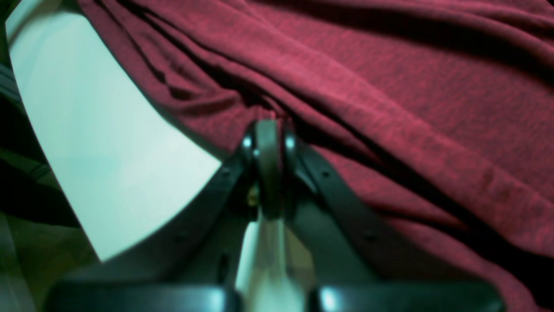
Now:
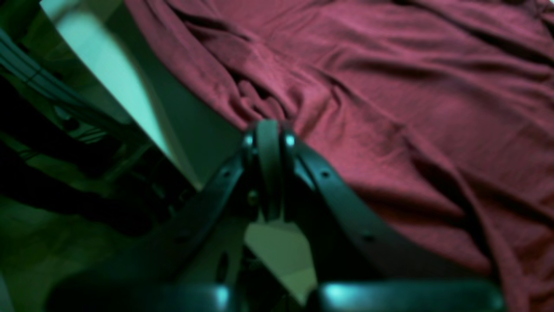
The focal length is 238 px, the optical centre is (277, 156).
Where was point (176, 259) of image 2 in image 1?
on the gripper
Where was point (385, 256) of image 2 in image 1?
on the gripper
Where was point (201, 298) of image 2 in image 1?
on the gripper
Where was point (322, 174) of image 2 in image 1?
on the gripper
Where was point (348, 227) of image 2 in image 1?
on the gripper
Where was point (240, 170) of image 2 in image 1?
on the gripper
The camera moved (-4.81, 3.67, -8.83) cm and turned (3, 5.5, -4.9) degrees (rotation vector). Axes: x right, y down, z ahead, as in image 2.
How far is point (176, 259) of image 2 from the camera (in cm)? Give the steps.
In image 1: it moves with the camera, so can't triangulate
Depth by eye ≈ 5.0 cm
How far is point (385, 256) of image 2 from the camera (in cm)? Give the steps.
In image 1: it moves with the camera, so can't triangulate
Depth by eye ≈ 5.1 cm
